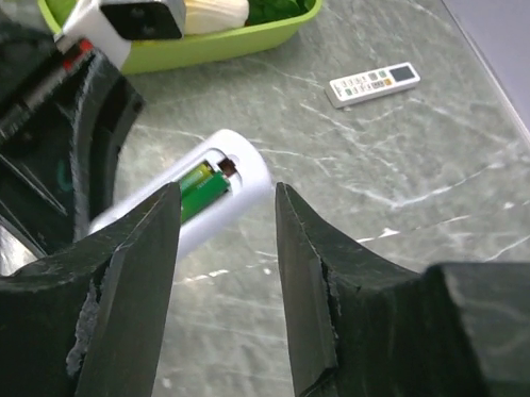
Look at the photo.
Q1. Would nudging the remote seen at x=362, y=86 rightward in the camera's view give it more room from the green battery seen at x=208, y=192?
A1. yes

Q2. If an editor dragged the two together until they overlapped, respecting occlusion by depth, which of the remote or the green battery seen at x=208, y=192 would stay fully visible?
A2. the green battery

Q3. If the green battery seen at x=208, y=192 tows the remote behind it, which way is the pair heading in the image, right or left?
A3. left

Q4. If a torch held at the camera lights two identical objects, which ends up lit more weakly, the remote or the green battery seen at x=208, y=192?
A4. the remote

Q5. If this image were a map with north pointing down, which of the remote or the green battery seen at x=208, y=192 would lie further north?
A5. the green battery

